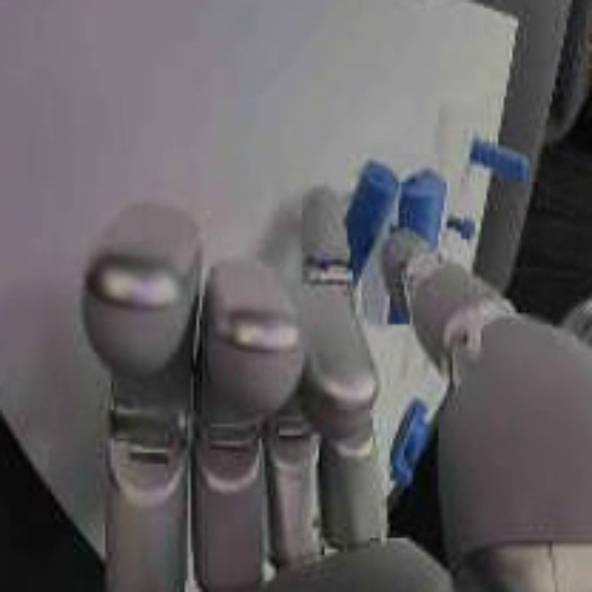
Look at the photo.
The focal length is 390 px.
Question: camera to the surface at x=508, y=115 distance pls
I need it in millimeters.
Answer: About 339 mm.

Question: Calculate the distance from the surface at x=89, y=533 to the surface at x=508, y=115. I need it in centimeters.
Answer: About 42.3 cm, straight-line.

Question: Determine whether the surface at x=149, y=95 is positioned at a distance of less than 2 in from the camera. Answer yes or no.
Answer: no

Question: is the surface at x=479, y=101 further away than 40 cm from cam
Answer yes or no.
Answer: no

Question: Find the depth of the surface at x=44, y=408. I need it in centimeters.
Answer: Close to 9.1 cm.

